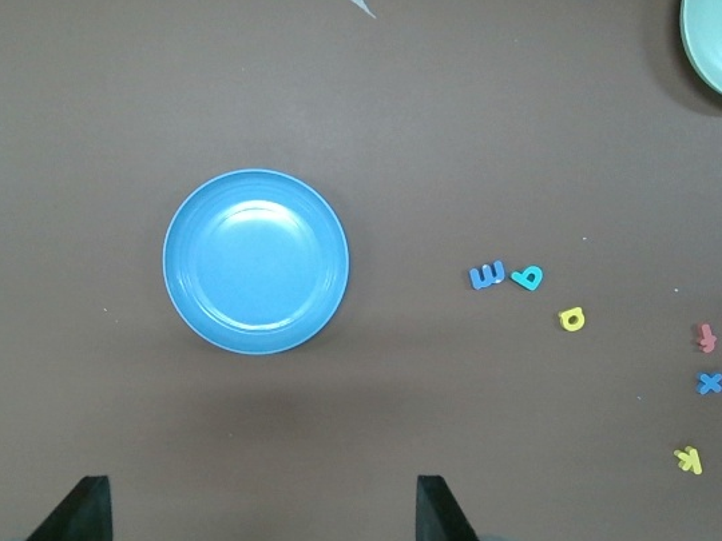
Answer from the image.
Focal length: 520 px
Is the robot's tool lined up with the blue plate at (x=254, y=246), allowing 1.4 inches of error? Yes or no?

no

The blue plate at (x=254, y=246): how far in front of the fingers, along the direction the hand points?

approx. 16.0 inches

